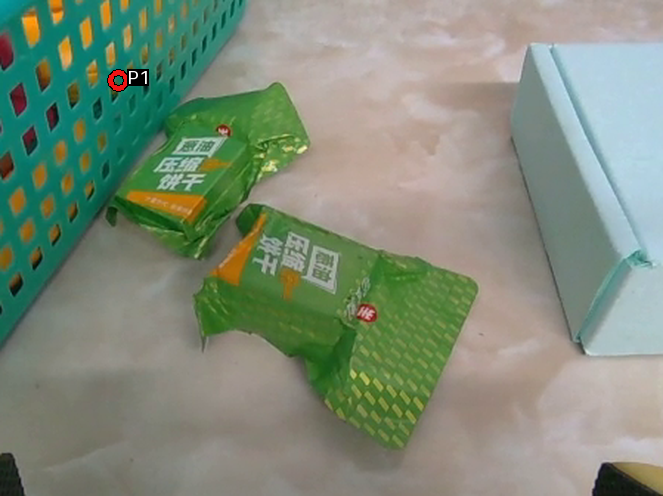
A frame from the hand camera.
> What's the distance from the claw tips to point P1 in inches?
approx. 5.8 inches
